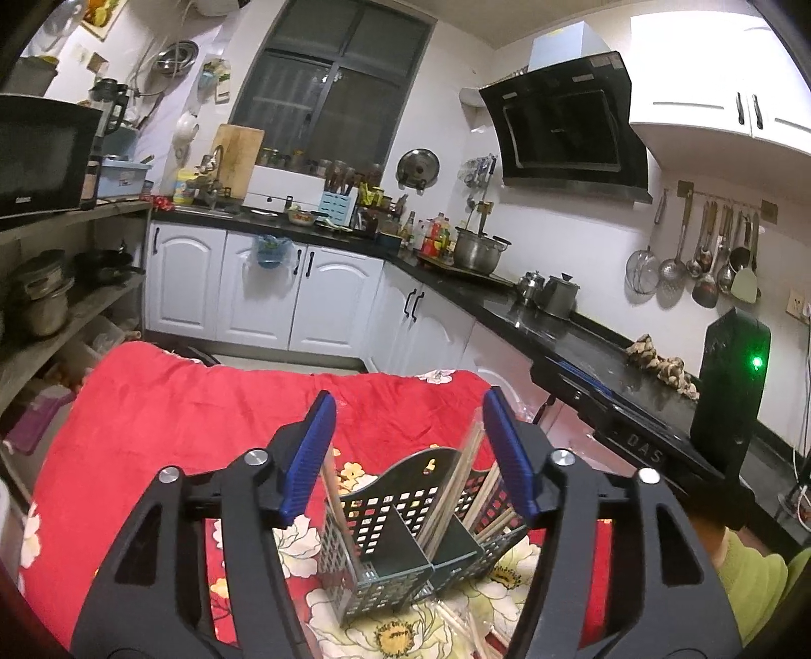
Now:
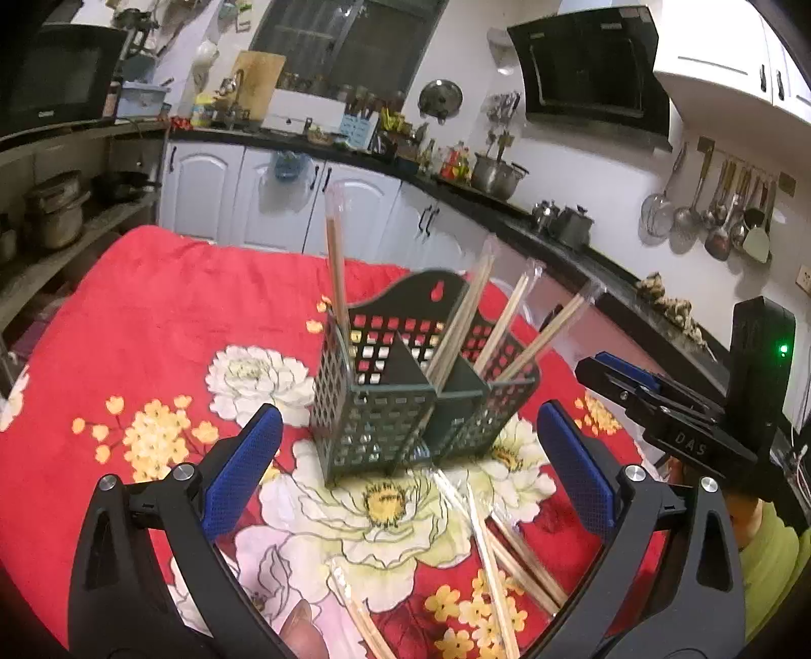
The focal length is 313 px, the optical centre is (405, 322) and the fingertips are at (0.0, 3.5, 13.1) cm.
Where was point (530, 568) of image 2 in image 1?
out of view
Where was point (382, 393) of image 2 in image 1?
[384, 579]
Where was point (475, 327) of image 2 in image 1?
[468, 480]
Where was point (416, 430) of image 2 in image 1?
[418, 586]
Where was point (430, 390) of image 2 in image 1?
[427, 567]
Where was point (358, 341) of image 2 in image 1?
[356, 517]
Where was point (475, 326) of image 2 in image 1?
[468, 479]
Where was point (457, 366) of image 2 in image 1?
[451, 526]
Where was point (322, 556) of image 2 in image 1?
out of view
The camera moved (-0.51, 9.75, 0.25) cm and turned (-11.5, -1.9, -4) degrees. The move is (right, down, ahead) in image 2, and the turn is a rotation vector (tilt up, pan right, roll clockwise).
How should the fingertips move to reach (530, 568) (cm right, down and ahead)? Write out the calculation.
In image 1: out of view, so can't triangulate
Estimated depth: about 19.3 cm
Right of the camera: about 11.0 cm
Down from the camera: about 21.4 cm
From the fingertips = (right, down, depth) - fingertips = (11.0, 21.4, 19.3) - (0.0, 3.5, 13.1) = (11.0, 17.9, 6.2) cm
Between the fingers? no
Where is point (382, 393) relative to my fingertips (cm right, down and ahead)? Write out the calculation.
In image 1: (384, 579)
Lens distortion: too large to triangulate
Estimated depth: about 19.1 cm
Right of the camera = (x - centre x) * depth / focal length = (382 - 405) * 19.1 / 313 = -1.4 cm
Down from the camera = (y - centre y) * depth / focal length = (393 - 322) * 19.1 / 313 = 4.3 cm
From the fingertips = (right, down, depth) - fingertips = (-1.4, 4.3, 19.1) - (0.0, 3.5, 13.1) = (-1.4, 0.8, 6.0) cm
Between the fingers? no
